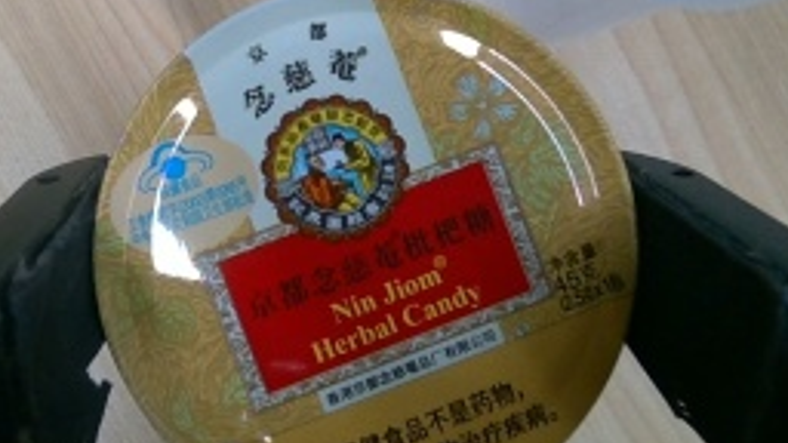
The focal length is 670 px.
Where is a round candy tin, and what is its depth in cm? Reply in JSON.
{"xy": [367, 247], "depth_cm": 7.3}
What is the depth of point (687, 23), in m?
0.203
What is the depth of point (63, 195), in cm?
8.1
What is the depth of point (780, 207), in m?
0.205
